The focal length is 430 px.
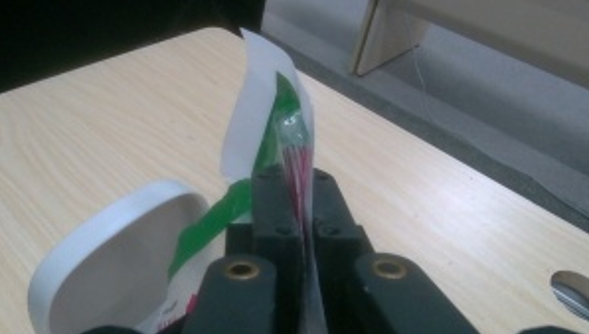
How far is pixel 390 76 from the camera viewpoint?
1.980 metres

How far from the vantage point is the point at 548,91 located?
6.996 feet

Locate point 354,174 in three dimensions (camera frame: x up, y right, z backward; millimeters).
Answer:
(-8, 59, -445)

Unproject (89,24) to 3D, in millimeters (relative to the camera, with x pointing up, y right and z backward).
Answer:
(342, -490, -983)

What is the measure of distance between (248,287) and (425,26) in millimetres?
2286

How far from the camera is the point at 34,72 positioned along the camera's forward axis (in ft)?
3.030

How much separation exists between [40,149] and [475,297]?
0.406 meters

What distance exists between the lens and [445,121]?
179.7 cm

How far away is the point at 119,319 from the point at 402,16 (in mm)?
1913

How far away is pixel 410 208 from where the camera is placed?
1.394 feet

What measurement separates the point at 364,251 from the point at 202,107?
42.3 centimetres

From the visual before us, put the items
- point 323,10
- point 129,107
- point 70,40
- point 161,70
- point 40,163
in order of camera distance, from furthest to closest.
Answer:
point 323,10
point 70,40
point 161,70
point 129,107
point 40,163

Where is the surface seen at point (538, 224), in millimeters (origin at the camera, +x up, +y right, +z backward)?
(-56, 235, -443)

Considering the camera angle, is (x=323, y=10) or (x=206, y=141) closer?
(x=206, y=141)

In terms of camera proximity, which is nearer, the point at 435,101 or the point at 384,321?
the point at 384,321

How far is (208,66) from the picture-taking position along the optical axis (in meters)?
0.544

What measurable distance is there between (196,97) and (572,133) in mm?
1887

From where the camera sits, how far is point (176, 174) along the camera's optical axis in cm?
39.7

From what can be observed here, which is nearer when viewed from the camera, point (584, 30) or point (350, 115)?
point (350, 115)

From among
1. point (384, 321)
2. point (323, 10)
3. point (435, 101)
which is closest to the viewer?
point (384, 321)

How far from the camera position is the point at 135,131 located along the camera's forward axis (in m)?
0.430

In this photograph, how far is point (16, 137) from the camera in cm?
39.1

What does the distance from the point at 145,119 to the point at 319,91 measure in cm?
21.9
